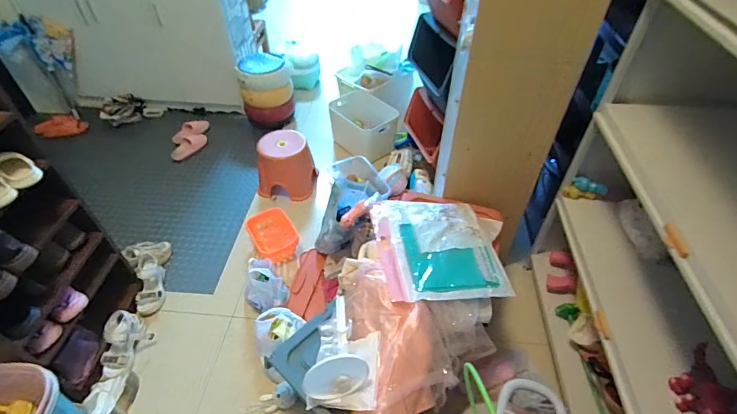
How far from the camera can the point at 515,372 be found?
4.483ft

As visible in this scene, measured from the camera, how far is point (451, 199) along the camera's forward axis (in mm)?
1449

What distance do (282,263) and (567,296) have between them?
1.153m

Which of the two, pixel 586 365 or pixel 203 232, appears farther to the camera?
pixel 203 232

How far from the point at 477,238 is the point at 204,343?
1.078 metres

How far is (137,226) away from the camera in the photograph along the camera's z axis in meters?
1.987

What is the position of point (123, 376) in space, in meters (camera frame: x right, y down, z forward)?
(-0.819, 0.568, 1.325)

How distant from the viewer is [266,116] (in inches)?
100.26

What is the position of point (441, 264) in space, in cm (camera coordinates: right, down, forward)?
(20.6, 16.4, 112.2)

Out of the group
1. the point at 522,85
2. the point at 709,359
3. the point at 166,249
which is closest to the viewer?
the point at 709,359

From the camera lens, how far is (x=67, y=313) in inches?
48.18

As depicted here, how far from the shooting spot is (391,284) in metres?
1.053

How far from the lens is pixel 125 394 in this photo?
1.303 meters

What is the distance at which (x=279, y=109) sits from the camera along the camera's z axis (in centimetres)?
253.1

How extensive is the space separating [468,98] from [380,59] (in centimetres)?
148.3

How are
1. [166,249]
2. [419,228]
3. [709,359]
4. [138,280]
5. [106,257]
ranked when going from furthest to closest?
[166,249] > [138,280] > [106,257] > [419,228] > [709,359]

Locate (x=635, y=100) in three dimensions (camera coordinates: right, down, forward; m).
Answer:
(0.720, -0.287, 1.068)

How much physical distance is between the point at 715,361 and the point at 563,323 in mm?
581

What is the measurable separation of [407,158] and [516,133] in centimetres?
88.4

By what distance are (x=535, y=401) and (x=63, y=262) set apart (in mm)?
1573

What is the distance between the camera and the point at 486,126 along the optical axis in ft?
4.074

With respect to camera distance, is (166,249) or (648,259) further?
(166,249)
